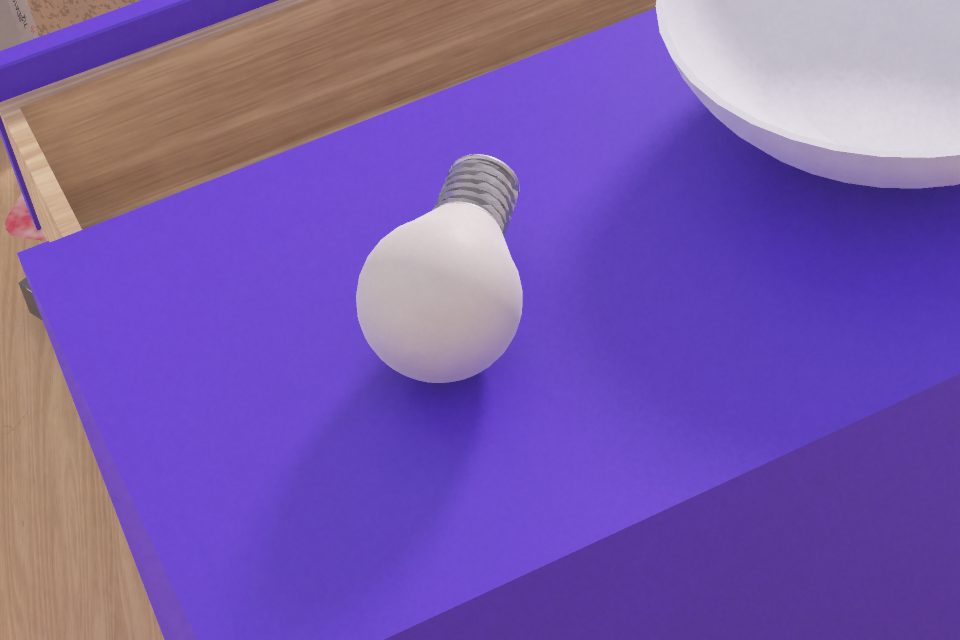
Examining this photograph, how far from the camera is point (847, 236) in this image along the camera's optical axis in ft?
2.13

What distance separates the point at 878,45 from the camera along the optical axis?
712mm

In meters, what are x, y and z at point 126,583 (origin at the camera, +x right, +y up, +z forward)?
(-0.185, -0.138, 0.989)

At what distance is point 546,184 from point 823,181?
99mm

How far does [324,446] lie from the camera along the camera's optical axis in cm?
60.6

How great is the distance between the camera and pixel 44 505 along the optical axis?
1.03 meters

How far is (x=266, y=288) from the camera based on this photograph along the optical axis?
65.9 cm

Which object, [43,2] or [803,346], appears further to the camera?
[43,2]

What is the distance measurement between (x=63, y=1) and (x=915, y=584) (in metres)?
0.65

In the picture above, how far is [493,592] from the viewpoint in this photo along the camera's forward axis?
561 mm

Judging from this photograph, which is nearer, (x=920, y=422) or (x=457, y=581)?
(x=457, y=581)

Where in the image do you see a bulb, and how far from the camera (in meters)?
(446, 279), 0.582 meters

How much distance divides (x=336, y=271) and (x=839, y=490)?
0.19m

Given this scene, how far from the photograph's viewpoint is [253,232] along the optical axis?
680mm

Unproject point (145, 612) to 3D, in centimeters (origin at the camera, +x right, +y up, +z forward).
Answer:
(-17.3, -15.1, 97.5)

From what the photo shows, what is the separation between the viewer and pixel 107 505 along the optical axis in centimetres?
102.8

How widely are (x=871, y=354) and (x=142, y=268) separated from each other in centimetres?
25.6
